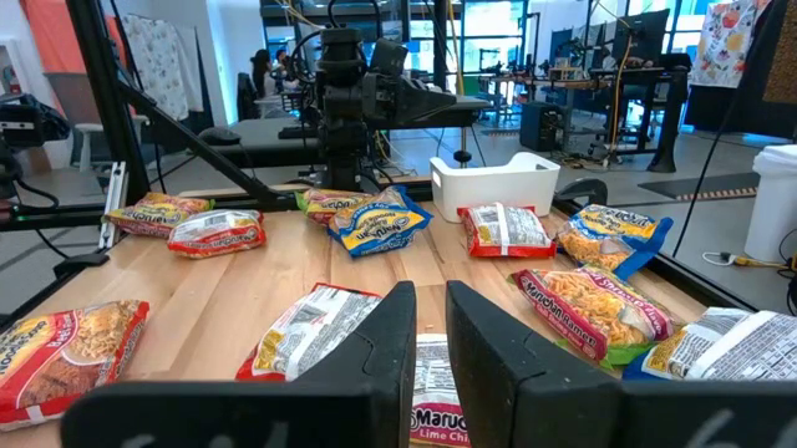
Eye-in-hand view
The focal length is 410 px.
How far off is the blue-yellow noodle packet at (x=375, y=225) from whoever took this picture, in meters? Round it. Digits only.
0.53

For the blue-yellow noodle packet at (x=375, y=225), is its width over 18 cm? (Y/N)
N.

